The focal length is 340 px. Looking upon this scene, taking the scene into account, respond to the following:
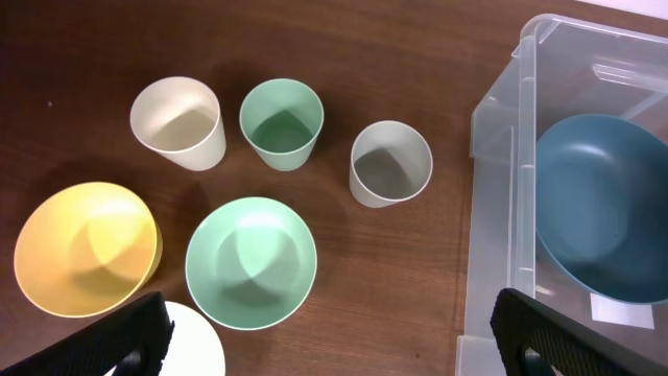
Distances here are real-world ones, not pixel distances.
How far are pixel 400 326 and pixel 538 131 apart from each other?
30.7cm

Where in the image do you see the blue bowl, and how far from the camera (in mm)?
(600, 209), 397 mm

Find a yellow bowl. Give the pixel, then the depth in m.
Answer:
(85,248), 0.343 m

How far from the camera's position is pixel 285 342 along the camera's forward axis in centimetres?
34.1

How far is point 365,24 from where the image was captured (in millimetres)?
454

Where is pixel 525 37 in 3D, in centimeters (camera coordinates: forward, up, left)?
(30.4, 13.7, -17.2)

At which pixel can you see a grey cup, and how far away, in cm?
[389,162], 38.4 cm

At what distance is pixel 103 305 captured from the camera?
30.9 cm

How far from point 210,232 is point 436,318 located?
0.824 feet

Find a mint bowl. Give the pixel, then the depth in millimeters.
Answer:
[251,260], 356 millimeters

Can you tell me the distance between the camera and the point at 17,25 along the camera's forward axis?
410 mm

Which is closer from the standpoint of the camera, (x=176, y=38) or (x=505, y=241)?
(x=505, y=241)

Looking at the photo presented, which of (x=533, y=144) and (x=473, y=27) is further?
(x=473, y=27)

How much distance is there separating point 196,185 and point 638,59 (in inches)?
18.30

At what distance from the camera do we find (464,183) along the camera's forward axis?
40.4 cm

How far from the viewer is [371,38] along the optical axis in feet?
1.471

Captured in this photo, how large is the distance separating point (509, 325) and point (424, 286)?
0.961 ft

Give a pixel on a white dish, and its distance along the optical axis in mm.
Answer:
(193, 345), 320 mm

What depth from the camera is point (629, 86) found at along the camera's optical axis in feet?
1.150

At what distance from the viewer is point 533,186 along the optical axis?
259 millimetres

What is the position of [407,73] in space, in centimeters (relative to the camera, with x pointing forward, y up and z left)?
(43.9, 14.9, -9.4)

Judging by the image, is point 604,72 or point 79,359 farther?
point 604,72

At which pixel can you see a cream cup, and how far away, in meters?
[179, 119], 0.359 meters
